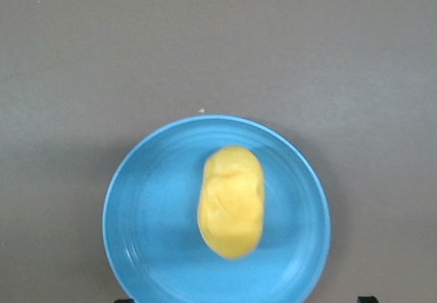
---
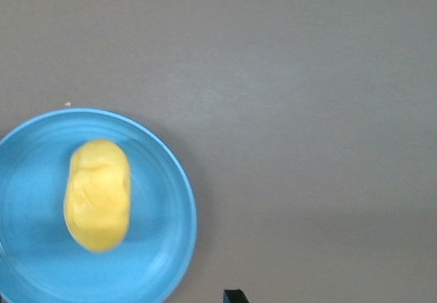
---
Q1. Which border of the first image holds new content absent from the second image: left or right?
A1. left

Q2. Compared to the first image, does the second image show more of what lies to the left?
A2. no

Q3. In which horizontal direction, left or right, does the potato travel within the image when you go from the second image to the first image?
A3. right

